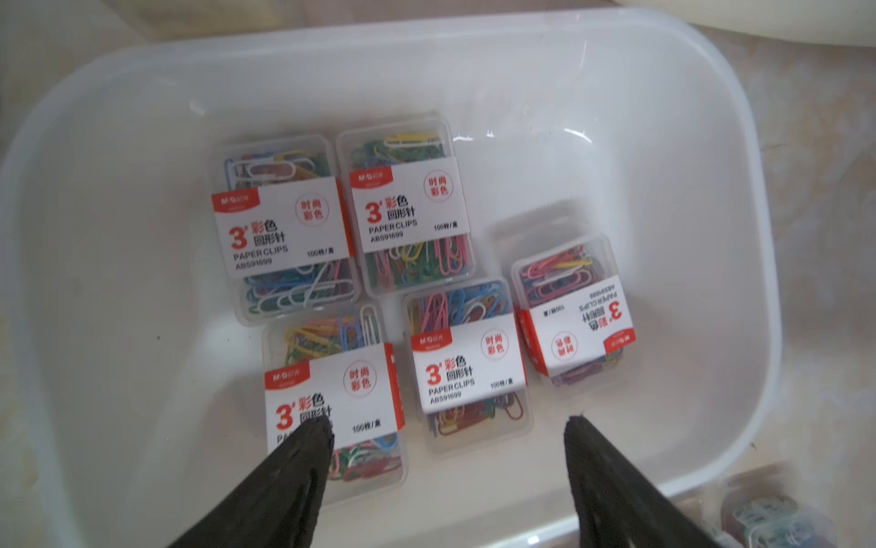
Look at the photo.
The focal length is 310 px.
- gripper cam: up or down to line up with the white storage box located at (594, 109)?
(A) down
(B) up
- B
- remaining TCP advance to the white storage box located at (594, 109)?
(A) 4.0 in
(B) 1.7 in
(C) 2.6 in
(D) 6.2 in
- A
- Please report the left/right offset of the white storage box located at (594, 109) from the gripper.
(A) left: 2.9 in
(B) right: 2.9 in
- B
